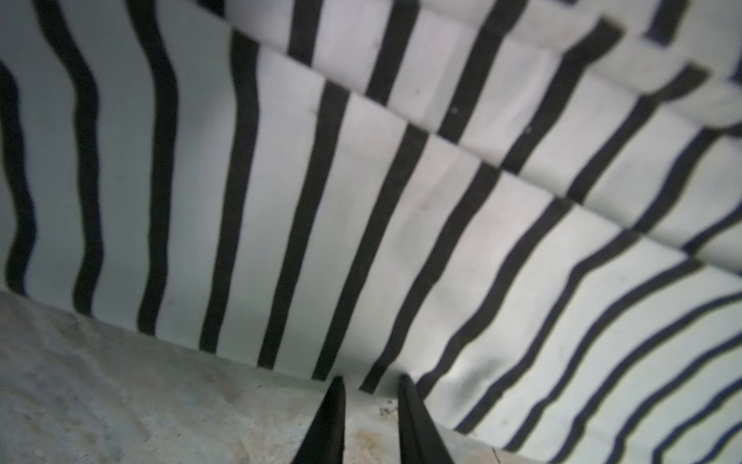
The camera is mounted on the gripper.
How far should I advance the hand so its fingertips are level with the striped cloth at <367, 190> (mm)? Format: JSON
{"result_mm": 7}
